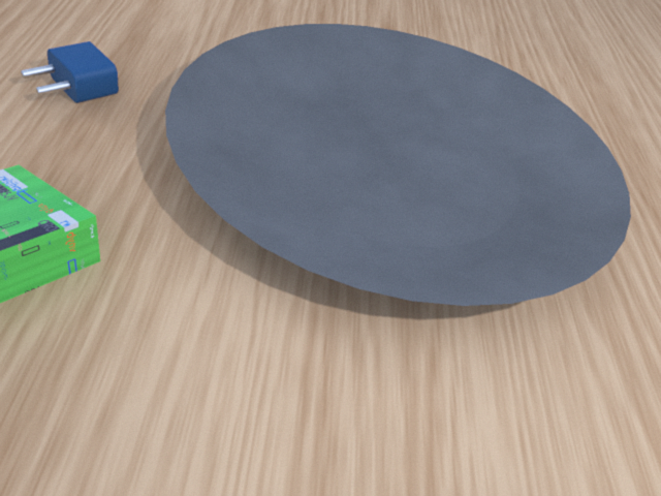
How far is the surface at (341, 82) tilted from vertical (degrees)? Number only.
72
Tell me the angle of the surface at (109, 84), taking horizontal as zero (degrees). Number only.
90
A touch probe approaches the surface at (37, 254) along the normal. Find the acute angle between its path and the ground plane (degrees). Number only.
0
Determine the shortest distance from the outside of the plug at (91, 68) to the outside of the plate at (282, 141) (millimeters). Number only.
36
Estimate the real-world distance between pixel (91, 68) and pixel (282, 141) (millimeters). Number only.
110
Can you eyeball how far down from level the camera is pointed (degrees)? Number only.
43
